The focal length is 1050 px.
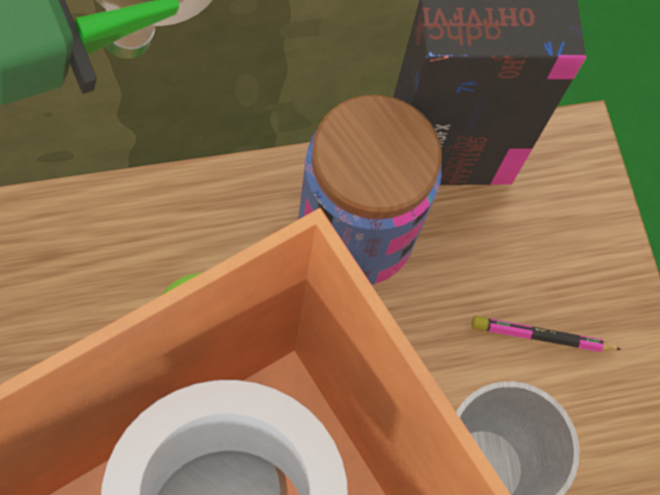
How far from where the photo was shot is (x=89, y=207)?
2.289ft

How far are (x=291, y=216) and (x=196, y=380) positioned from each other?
158mm

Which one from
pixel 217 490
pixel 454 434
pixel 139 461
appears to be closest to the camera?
pixel 454 434

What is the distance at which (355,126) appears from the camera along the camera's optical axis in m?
0.59

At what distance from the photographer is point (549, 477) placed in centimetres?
60.6

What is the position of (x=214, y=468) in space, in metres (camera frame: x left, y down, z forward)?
(0.058, 0.111, 0.525)

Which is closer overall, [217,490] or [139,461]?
[139,461]

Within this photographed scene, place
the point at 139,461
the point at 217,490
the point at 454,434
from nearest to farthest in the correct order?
the point at 454,434
the point at 139,461
the point at 217,490

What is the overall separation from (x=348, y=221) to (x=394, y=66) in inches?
27.52

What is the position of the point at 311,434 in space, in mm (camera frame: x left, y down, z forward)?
(9, 86, 485)

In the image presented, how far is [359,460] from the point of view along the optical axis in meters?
0.65

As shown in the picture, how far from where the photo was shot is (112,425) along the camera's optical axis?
571 millimetres

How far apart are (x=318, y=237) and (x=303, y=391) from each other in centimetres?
21.0

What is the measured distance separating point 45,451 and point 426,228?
297 millimetres

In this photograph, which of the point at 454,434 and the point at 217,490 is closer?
the point at 454,434

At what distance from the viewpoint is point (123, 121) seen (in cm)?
125.4

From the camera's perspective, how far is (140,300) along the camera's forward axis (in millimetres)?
678

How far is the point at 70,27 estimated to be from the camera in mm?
457

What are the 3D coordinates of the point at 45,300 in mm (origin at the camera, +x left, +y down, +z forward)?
(182, 34, 673)

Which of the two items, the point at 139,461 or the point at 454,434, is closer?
the point at 454,434

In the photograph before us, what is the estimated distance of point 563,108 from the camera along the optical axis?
0.75 metres

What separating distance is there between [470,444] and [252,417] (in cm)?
10.7

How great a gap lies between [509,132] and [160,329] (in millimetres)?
280
